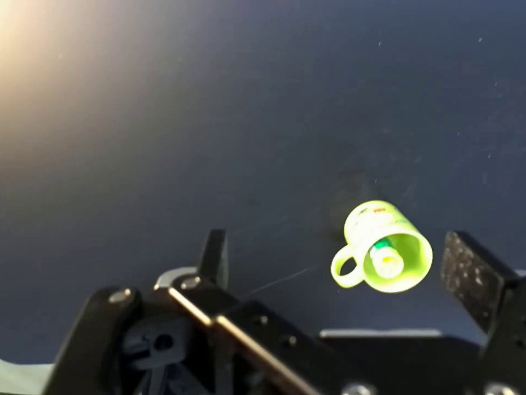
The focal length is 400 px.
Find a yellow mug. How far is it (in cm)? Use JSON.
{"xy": [390, 250], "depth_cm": 45.4}
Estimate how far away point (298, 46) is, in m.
0.477
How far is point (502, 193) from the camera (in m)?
0.557
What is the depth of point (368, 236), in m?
0.483
